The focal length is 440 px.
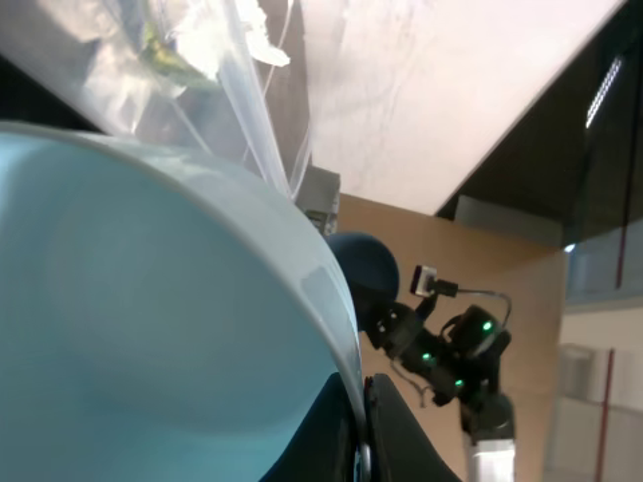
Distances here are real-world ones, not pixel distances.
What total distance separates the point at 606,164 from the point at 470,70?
1.210 metres

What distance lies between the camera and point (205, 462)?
138 mm

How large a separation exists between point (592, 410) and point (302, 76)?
2.498m

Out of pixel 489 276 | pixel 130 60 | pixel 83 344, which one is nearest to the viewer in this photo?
pixel 83 344

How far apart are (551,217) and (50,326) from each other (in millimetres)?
1338

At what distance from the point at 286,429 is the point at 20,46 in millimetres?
164

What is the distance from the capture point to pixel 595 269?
80.69 inches

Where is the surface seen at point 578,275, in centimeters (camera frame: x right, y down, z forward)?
(135.2, 18.0, 218.8)

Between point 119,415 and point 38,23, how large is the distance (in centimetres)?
14.4

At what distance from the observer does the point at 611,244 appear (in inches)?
75.65

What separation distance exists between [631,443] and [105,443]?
2692 millimetres

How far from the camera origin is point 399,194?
45.72 inches

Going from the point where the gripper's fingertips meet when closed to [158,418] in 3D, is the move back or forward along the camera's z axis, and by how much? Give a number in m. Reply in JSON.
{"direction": "forward", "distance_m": 0.049}

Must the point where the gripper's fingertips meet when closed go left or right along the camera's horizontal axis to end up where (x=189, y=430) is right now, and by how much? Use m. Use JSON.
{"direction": "left", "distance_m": 0.049}

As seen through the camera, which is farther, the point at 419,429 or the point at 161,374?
the point at 161,374

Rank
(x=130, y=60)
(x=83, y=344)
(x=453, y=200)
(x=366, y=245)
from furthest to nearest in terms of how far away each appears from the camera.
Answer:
1. (x=453, y=200)
2. (x=366, y=245)
3. (x=130, y=60)
4. (x=83, y=344)

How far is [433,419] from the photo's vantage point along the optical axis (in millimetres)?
1136

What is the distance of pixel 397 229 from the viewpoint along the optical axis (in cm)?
122.3

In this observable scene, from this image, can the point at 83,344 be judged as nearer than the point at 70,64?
Yes

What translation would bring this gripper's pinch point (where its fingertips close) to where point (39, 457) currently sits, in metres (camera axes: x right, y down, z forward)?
(-0.085, 0.026, 0.031)

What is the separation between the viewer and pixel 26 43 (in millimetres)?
165

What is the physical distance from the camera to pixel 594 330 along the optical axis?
219.7cm

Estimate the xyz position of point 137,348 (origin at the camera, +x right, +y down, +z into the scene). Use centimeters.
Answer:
(-5.7, 3.4, 14.0)

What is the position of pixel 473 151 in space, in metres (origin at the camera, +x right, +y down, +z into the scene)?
(0.298, -0.174, 0.831)

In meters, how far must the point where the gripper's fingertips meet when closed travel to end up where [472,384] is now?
0.527

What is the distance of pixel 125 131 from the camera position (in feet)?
0.749

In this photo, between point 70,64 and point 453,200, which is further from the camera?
point 453,200
